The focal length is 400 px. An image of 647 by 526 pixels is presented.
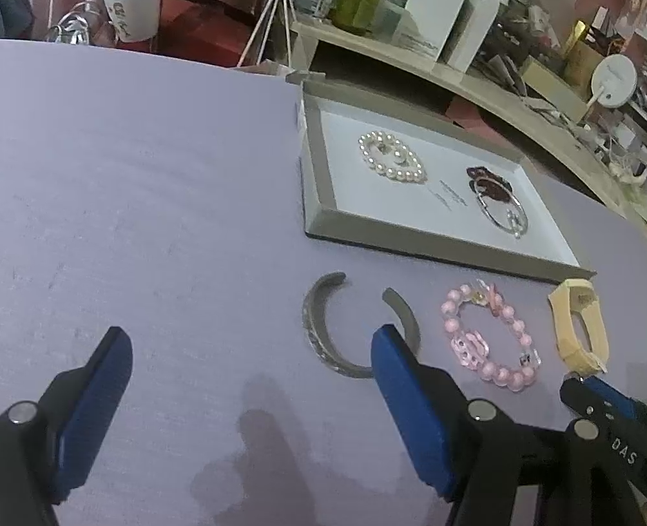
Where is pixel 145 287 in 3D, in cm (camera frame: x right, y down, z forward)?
(-9.3, 1.4, 19.3)

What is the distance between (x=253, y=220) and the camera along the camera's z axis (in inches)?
9.93

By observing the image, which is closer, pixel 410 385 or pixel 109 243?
pixel 410 385

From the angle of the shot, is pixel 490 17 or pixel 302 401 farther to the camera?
pixel 490 17

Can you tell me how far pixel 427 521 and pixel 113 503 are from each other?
14.6 centimetres

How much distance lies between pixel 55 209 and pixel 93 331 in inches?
3.58

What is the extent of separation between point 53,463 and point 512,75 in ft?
3.708

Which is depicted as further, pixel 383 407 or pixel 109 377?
pixel 383 407

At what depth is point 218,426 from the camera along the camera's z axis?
0.163 metres

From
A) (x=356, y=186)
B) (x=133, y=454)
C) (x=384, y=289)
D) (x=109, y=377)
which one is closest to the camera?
(x=109, y=377)

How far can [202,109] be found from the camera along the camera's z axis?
0.317 m

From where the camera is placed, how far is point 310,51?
0.637m

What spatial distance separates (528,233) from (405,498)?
30.3 centimetres

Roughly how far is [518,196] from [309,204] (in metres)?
0.294

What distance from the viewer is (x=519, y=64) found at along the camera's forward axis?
3.048 feet

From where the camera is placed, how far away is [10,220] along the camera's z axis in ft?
0.595

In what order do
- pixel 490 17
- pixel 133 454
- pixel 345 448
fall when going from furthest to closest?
pixel 490 17 > pixel 345 448 > pixel 133 454

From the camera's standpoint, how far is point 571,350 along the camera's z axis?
10.38 inches

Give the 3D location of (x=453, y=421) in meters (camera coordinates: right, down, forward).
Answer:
(0.030, 0.035, 0.079)

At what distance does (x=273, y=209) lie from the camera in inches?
10.41

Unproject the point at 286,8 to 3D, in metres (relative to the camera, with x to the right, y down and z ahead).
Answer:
(-0.046, -0.421, 0.560)

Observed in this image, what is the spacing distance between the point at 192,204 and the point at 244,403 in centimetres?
13.2

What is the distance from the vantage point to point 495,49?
900mm
